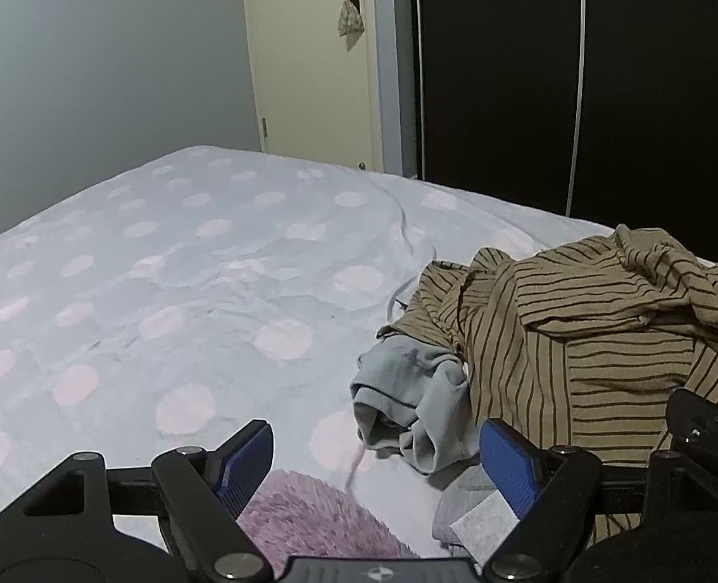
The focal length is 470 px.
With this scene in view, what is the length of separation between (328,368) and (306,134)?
171.0 cm

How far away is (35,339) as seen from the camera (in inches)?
20.47

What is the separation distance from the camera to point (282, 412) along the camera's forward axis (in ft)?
1.348

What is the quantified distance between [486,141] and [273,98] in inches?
39.59

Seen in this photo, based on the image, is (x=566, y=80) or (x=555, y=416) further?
(x=566, y=80)

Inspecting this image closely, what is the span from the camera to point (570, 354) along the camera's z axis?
0.351 m

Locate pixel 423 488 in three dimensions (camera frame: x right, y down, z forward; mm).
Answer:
(50, 156, 339)

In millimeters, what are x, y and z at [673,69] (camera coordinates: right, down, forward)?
(943, -687, 1041)

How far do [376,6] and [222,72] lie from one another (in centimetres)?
77.2

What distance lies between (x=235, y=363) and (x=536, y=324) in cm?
30.1

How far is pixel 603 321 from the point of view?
0.359m

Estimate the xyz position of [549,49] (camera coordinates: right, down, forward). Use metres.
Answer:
(0.611, -0.800, 1.265)

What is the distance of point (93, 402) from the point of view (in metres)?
0.429

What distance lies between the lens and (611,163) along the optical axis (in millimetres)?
1312

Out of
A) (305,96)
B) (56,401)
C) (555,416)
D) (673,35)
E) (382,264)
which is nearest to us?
(555,416)

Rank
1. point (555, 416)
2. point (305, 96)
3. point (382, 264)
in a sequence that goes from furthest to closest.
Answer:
point (305, 96)
point (382, 264)
point (555, 416)

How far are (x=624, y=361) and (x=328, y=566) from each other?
1.146 feet

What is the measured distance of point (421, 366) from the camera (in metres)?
0.377

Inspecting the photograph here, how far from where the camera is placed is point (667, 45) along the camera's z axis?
3.337 feet

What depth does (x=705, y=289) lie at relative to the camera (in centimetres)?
32.0

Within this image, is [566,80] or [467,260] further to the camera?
[566,80]

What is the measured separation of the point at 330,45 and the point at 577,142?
1031 mm
